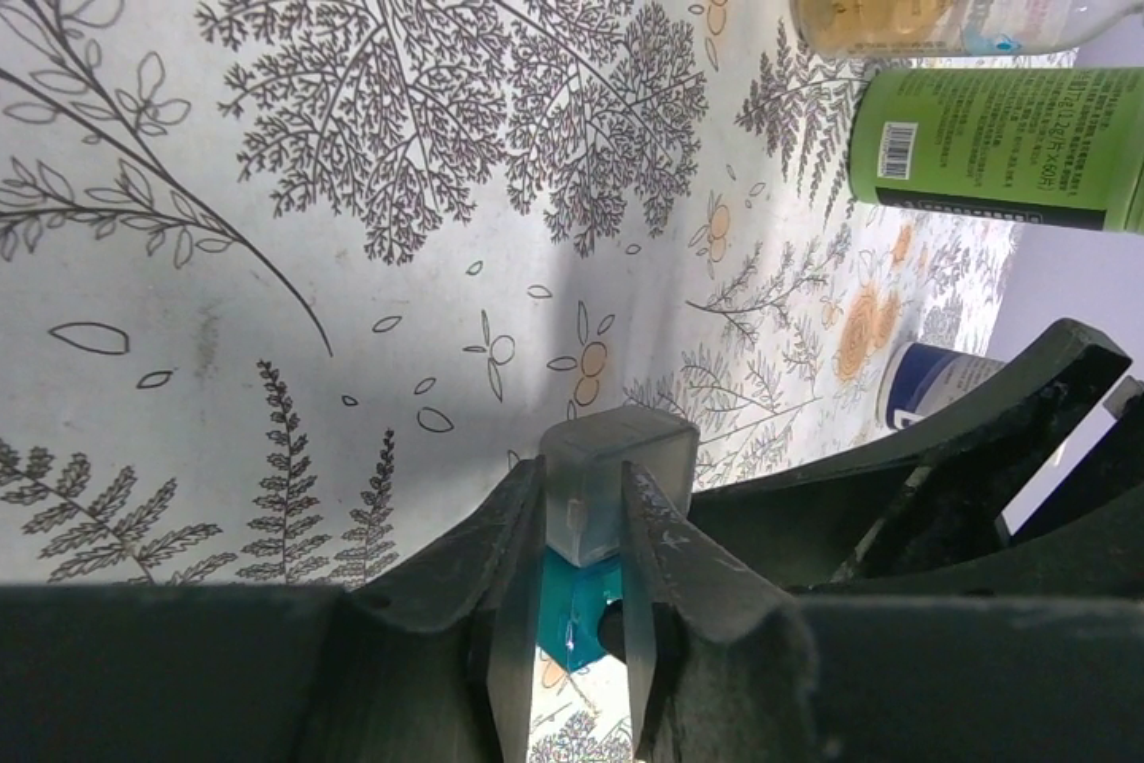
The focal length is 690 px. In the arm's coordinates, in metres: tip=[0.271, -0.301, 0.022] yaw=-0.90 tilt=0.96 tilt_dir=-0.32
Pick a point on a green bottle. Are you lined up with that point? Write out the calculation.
Green bottle: pixel (1054, 147)
Spot straight below the gripper: (577, 474)
Gap right in the image ~ 0.167 m
Gap up in the image ~ 0.062 m
Image right, in the arm's axes = (cos(yaw), sin(yaw)) = (cos(-0.90), sin(-0.90)) = (0.622, -0.783)
Image up, in the arm's axes = (-sin(yaw), cos(yaw)) = (0.783, 0.622)
Move = gap right * image right + gap up * image up = 0.167 * (0.622, -0.783) + 0.062 * (0.783, 0.622) = (0.152, -0.092) m
Target = tip + move = (0.271, -0.301) + (0.152, -0.092) = (0.423, -0.393) m
Distance to move = sqrt(0.152**2 + (-0.092)**2) = 0.178 m
Lined up (within 0.02 m)? 0.178 >= 0.02, so no
